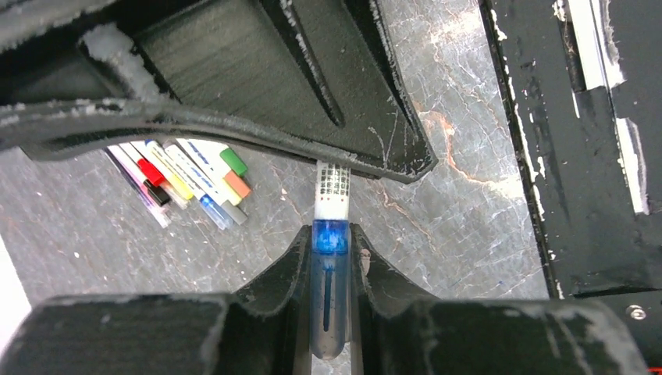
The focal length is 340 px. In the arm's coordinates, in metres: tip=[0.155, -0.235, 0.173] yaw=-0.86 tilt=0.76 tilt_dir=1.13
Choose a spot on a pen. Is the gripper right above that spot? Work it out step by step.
Pen: at (329, 258)
Going straight down, the gripper lands at: (400, 175)
Error right in the image: about 0.016 m, after correcting for the viewing angle (in raw pixels, the point is left of the landing spot)
Error up in the image: about 0.006 m, after correcting for the viewing angle (in raw pixels, the point is below the landing spot)
Image right, in the arm's axes = (cos(yaw), sin(yaw)) = (cos(-0.86), sin(-0.86)) = (0.652, -0.758)
Image up, in the arm's axes = (-sin(yaw), cos(yaw)) = (0.758, 0.652)
Move = error right * image right + error up * image up = 0.016 * (0.652, -0.758) + 0.006 * (0.758, 0.652) = (0.015, -0.008) m
Target = tip + move = (0.155, -0.235) + (0.015, -0.008) = (0.170, -0.243) m
Length of the move = sqrt(0.015^2 + (-0.008)^2) = 0.017 m
Lined up (within 0.02 m)? 0.017 < 0.02, so yes
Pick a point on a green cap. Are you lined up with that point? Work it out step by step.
Green cap: at (228, 156)
Going straight down, the gripper lands at: (400, 175)
Error right in the image: about -0.171 m
Error up in the image: about 0.013 m
Image right, in the arm's axes = (cos(yaw), sin(yaw)) = (cos(-0.86), sin(-0.86)) = (0.652, -0.758)
Image up, in the arm's axes = (-sin(yaw), cos(yaw)) = (0.758, 0.652)
Move = error right * image right + error up * image up = -0.171 * (0.652, -0.758) + 0.013 * (0.758, 0.652) = (-0.102, 0.138) m
Target = tip + move = (0.155, -0.235) + (-0.102, 0.138) = (0.053, -0.097) m
Length of the move = sqrt((-0.102)^2 + 0.138^2) = 0.172 m
Lined up (within 0.02 m)? 0.172 >= 0.02, so no
